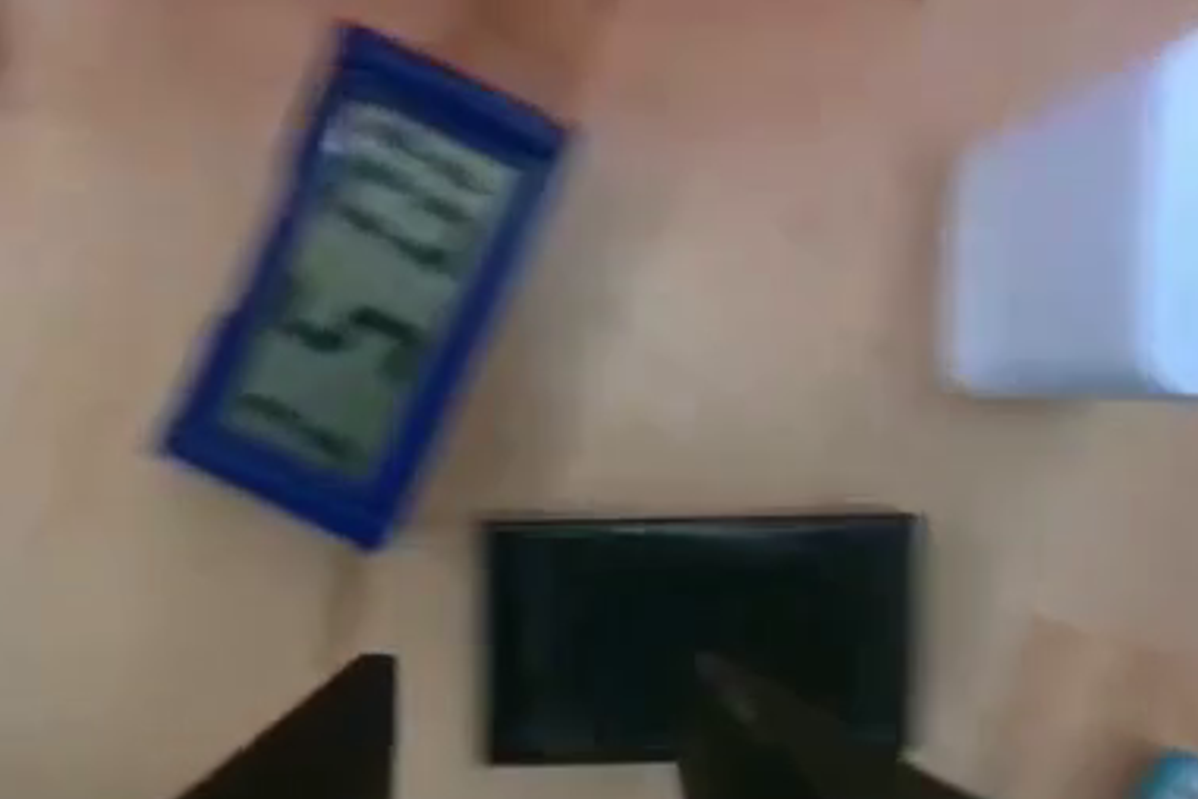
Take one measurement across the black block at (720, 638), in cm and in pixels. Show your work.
True size ≈ 5.9 cm
Edge pixels: (486, 641), (914, 636)
Size in the image = √((914 - 486)² + (641 - 636)²) = 428 px
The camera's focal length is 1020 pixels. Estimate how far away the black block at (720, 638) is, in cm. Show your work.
Distance from the camera = focal length · true size / size in the image = 1020 · 5.9 / 428 = 14.1 cm
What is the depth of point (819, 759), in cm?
8.0
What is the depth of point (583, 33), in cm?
14.4
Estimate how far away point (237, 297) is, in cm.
13.6
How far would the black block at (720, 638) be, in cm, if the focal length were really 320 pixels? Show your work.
Distance from the camera = focal length · true size / size in the image = 320 · 5.9 / 428 = 4.4 cm
